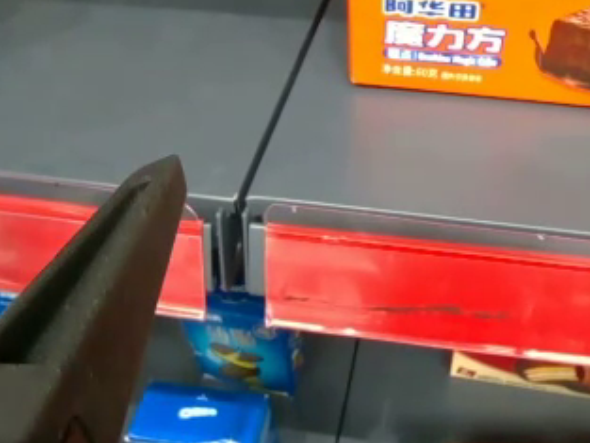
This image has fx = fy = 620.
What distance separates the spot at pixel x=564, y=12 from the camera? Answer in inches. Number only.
9.5
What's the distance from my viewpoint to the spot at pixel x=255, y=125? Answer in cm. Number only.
27.7
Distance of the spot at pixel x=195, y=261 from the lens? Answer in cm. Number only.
24.3
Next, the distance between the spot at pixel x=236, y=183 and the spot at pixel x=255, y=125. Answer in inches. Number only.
1.6
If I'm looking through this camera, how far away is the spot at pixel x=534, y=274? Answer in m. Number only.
0.217
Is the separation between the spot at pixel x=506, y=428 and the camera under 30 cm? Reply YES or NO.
NO
